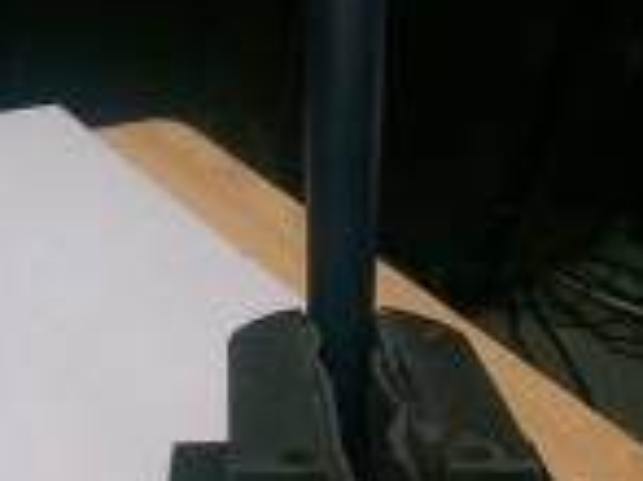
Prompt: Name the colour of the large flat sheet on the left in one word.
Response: White

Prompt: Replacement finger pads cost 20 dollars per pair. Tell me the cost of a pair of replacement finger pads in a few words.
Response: 20 dollars per pair

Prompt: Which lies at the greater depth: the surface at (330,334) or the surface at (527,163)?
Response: the surface at (527,163)

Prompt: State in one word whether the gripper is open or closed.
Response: Closed

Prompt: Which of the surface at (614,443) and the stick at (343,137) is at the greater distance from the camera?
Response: the surface at (614,443)

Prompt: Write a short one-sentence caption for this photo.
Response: A dark upright rod sits between two gripper jaws above a wooden surface and a white sheet.

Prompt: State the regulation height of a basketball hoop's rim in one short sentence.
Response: A regulation basketball rim is 10 feet (about 3.05 metres) above the floor.

